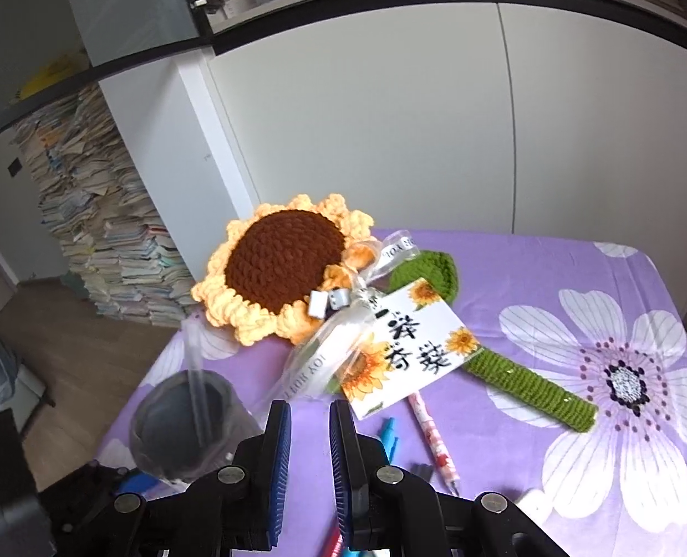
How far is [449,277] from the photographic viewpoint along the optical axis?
33.6 cm

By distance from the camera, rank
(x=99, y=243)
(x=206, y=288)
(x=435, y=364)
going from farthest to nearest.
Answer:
1. (x=99, y=243)
2. (x=206, y=288)
3. (x=435, y=364)

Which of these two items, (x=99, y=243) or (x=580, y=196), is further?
(x=99, y=243)

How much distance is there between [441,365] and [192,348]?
10.47 inches

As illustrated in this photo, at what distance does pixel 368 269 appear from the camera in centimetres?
30.7

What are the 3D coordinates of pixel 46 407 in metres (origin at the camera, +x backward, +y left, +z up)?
(-0.993, 1.300, -0.525)

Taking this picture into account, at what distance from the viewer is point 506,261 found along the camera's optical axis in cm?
35.9

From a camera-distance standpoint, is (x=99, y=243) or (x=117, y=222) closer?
(x=117, y=222)

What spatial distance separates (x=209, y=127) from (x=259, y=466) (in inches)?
26.00

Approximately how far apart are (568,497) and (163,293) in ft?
4.124

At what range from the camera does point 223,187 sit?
0.648 meters

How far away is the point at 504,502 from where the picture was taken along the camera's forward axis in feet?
0.200

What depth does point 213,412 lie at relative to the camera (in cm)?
16.5

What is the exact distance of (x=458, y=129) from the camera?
0.522m

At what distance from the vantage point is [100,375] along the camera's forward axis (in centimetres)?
109.2

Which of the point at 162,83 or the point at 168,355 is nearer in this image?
the point at 168,355

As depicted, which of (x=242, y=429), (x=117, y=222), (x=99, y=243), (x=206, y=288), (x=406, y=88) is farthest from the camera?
(x=99, y=243)

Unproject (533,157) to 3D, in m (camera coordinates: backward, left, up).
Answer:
(-0.507, -0.332, 0.219)

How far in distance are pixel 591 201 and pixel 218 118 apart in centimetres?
73.6

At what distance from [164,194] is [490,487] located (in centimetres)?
80.0

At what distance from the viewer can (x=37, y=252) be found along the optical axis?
6.211 feet

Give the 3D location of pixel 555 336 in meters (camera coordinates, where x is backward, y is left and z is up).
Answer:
(-0.268, -0.197, -0.047)

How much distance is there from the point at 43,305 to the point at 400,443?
271.9cm
